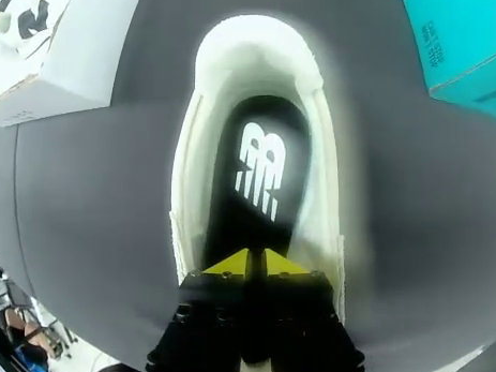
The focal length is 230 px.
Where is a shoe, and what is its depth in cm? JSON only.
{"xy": [256, 169], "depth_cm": 14.1}
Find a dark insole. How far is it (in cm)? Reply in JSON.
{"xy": [265, 144], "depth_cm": 13.8}
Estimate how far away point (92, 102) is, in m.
0.173
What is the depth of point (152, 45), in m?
0.192
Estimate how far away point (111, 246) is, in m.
0.194
